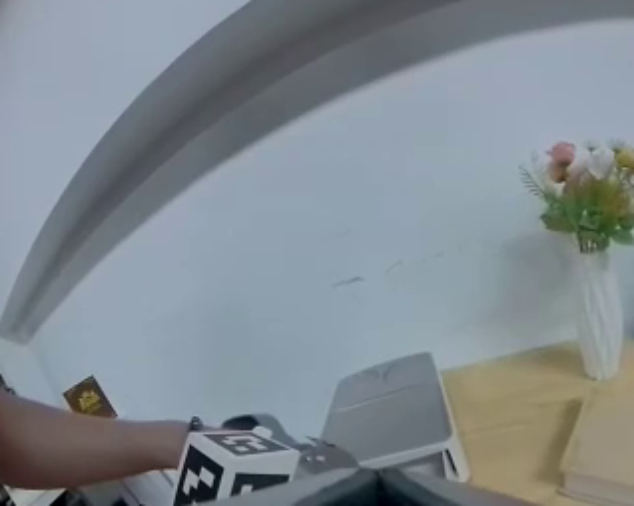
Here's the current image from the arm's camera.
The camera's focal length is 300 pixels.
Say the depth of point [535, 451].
Around 26.8 cm.

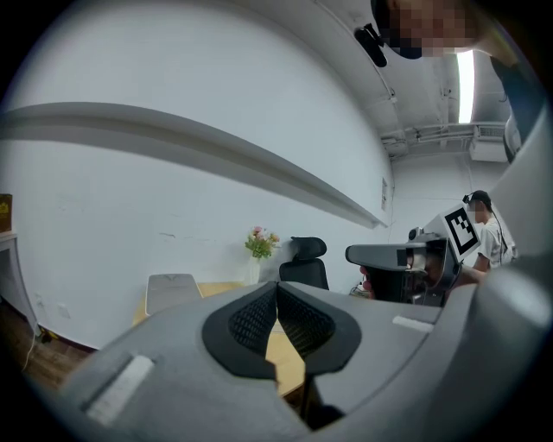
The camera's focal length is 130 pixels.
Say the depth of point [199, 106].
Around 41.4 cm.

